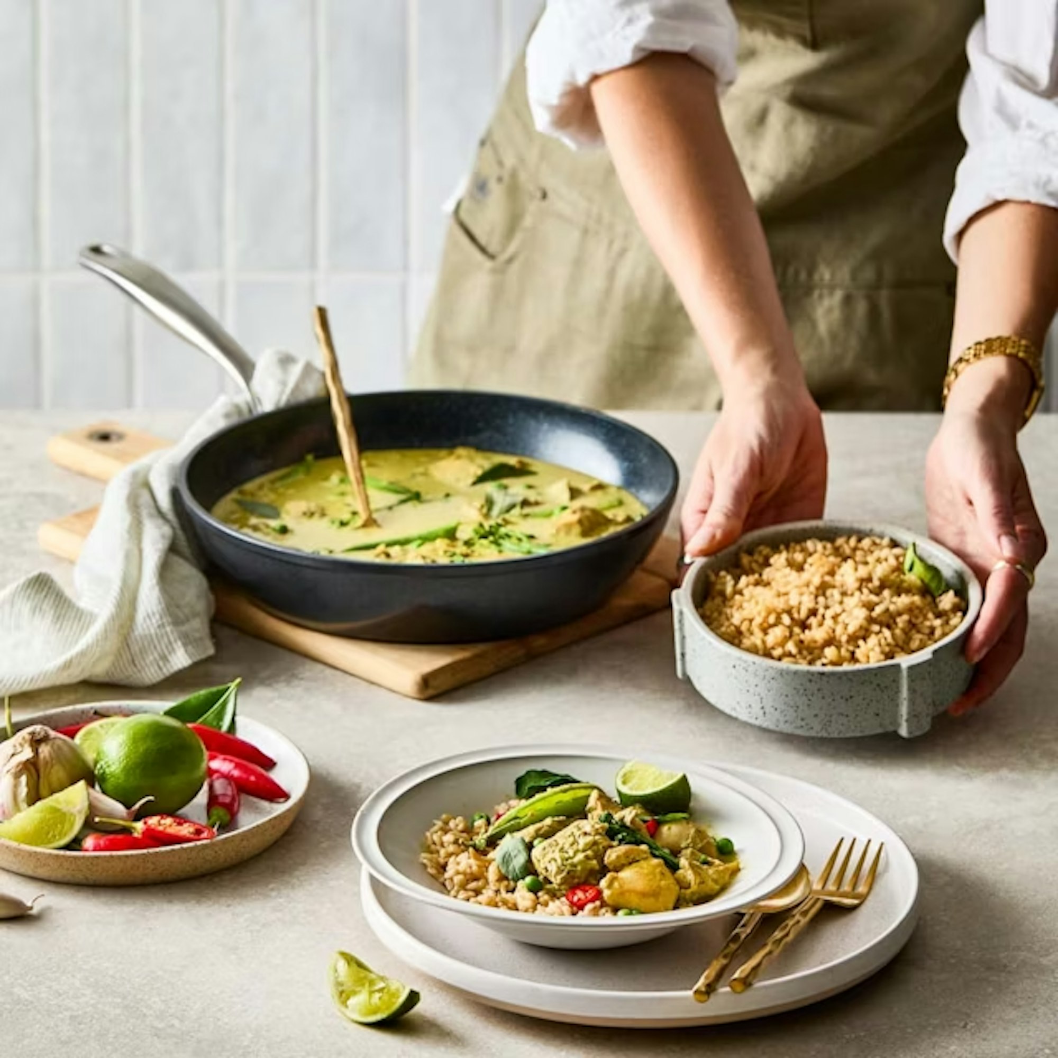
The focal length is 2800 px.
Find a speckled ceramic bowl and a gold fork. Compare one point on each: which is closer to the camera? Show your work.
Speckled ceramic bowl: pixel (825, 685), depth: about 157.7 cm
Gold fork: pixel (814, 905), depth: about 140.1 cm
Compare the depths: 140.1 < 157.7
Answer: gold fork
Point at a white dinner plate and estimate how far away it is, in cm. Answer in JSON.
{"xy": [674, 955], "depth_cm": 137.5}
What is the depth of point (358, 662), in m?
1.706
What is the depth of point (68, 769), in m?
1.471
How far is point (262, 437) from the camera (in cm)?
193.4
